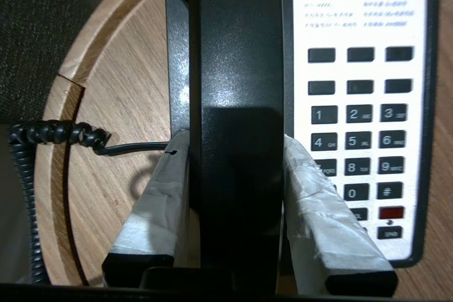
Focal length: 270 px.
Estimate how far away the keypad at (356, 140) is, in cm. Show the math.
Actual span ≈ 1.6 cm
Endpoints: (345, 140), (370, 140)
Span in pixels = 370 - 345 = 25 px
Depth = focal length * actual span / span in pixels = 270 * 1.6 / 25 = 17.3 cm
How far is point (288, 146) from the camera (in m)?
0.101
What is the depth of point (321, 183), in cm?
8.2
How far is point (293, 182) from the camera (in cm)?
8.5
